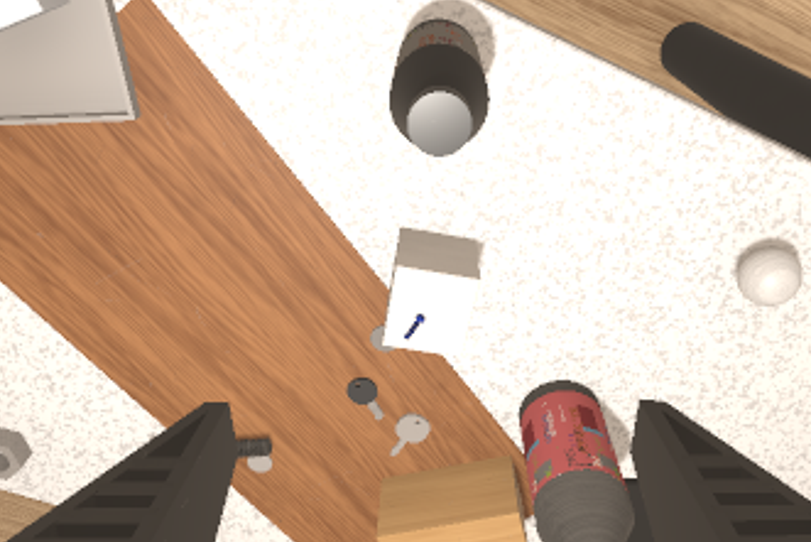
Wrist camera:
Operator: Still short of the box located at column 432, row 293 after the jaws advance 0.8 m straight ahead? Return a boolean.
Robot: False
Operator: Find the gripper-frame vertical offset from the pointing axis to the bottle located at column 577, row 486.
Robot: Approximately 0.258 m down.
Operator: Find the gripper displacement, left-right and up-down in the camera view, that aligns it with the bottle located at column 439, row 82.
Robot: I'd say 0.004 m to the right and 0.002 m up.
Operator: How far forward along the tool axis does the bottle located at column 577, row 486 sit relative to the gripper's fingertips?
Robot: Close to 0.265 m.
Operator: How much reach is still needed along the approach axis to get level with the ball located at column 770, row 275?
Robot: 0.348 m more.
